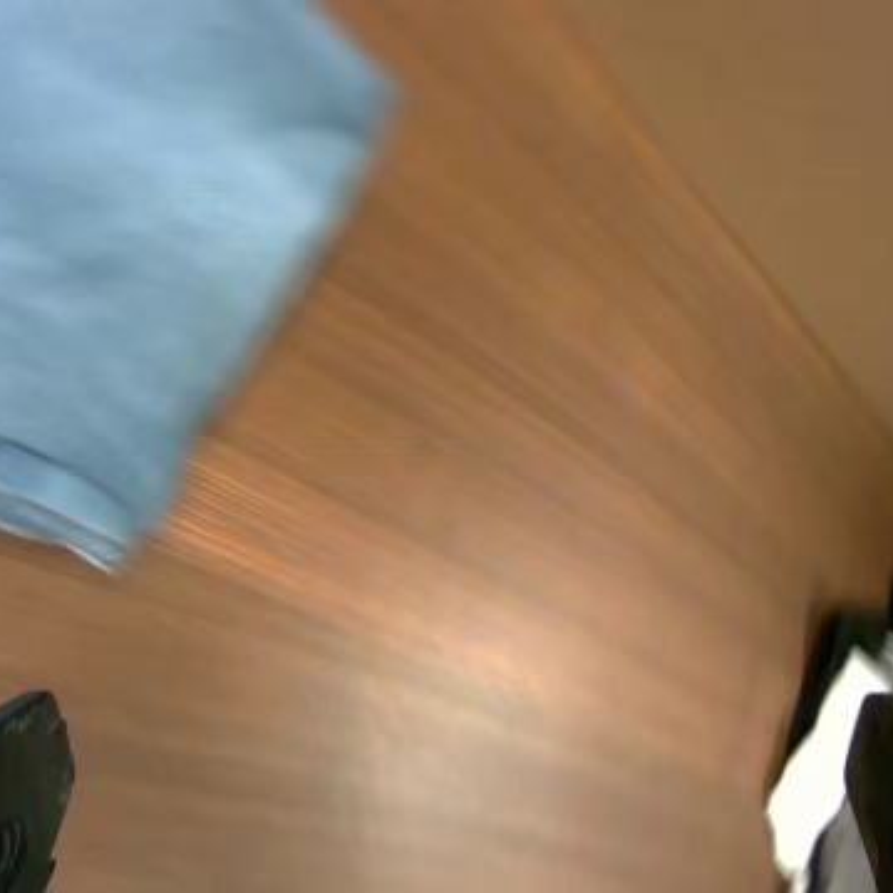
Side offset from my fingertips to the denim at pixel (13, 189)?
(A) right: 13.6 centimetres (B) left: 13.6 centimetres
=> B
Robot, how far forward along the approach axis is the denim from your fingertips?
(A) 11.4 centimetres (B) 18.0 centimetres
=> B
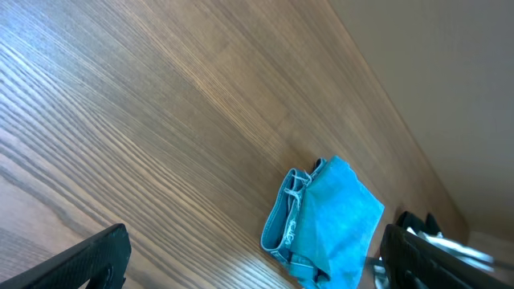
Side offset from my fingertips to the denim?
(A) left: 12.6 centimetres (B) right: 12.6 centimetres
=> B
Robot, how far forward along the approach axis is the denim from your fingertips?
(A) 30.5 centimetres (B) 59.3 centimetres
=> A
